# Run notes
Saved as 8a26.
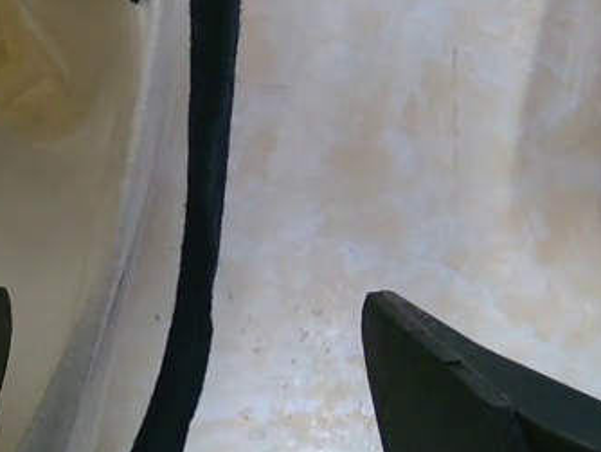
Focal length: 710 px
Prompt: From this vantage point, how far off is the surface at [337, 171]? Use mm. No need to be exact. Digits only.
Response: 365

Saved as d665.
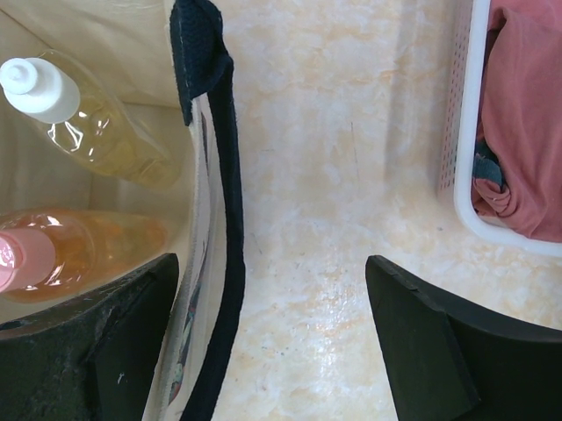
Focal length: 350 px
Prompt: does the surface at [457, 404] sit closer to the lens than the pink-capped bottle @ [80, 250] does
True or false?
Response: True.

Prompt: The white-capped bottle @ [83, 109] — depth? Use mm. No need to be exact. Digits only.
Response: 201

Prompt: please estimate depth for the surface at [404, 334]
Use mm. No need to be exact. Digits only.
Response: 107

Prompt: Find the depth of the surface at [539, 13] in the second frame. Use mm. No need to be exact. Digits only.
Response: 315

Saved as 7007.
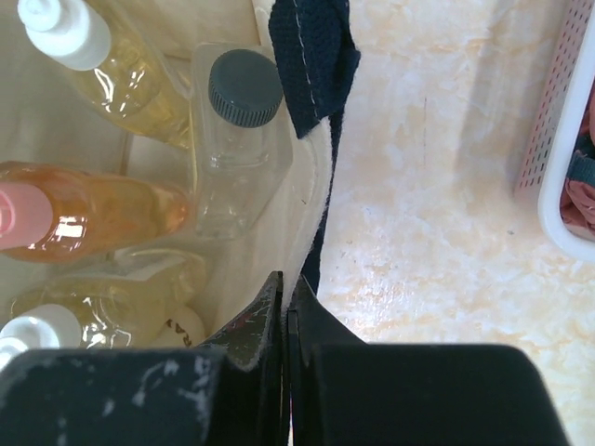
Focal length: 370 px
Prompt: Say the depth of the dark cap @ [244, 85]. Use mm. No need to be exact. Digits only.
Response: 168

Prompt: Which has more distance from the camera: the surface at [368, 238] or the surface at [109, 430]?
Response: surface at [368, 238]

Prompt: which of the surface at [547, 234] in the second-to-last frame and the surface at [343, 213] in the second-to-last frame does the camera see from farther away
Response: surface at [343, 213] in the second-to-last frame

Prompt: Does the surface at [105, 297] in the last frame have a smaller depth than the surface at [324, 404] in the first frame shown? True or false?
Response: True.

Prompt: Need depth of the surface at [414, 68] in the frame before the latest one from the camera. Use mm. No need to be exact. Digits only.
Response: 386

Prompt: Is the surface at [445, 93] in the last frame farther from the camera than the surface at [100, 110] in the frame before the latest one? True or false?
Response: True.

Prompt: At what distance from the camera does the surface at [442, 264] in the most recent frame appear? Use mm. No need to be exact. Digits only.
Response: 354

